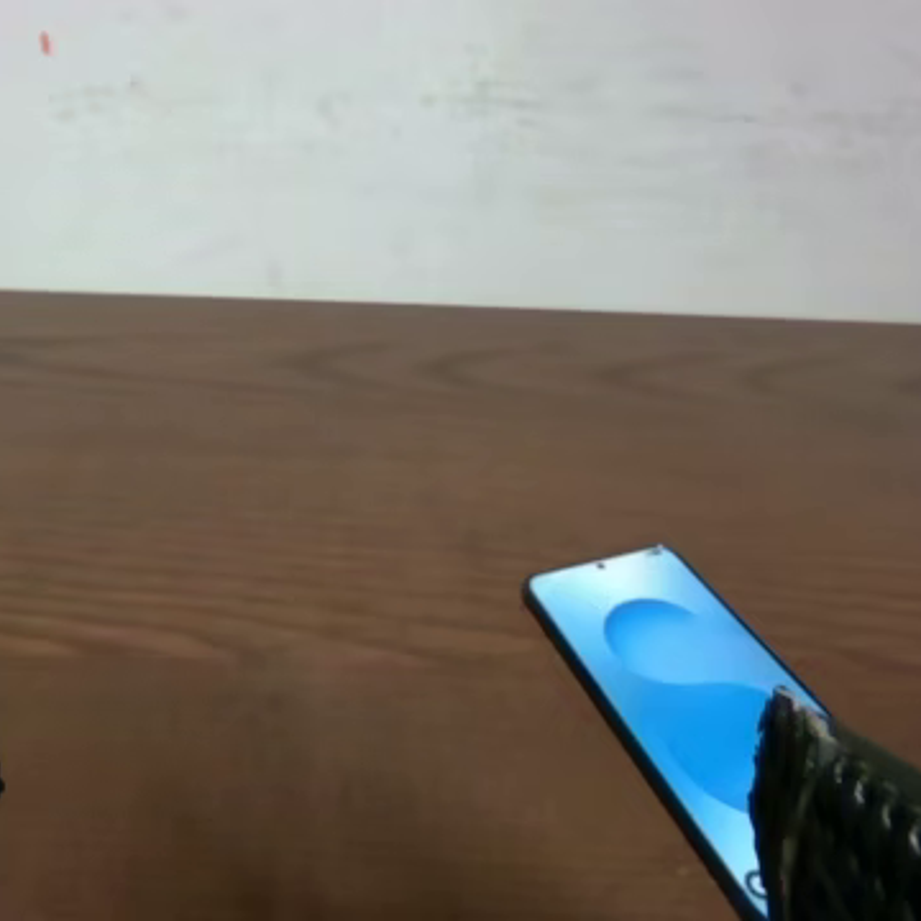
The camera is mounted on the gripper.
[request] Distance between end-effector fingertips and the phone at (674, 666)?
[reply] 250 mm
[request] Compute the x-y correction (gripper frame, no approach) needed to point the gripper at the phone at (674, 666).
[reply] right 111 mm, then down 136 mm
